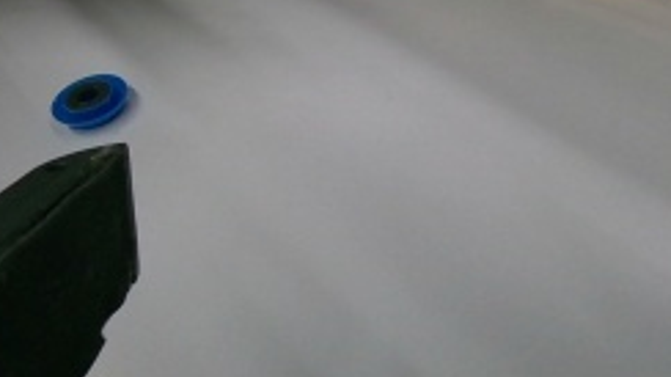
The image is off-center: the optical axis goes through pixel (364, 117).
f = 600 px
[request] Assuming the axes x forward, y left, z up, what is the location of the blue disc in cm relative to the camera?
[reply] (23.1, 10.7, 0.5)
